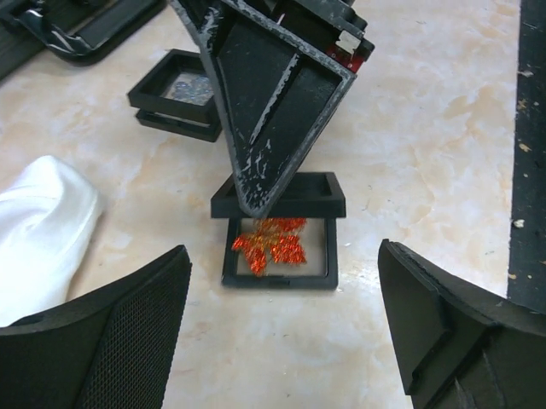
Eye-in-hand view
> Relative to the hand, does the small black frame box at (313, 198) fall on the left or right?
right
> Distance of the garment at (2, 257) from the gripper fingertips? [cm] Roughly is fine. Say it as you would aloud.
seventeen centimetres
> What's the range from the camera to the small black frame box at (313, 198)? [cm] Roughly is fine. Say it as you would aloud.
nineteen centimetres
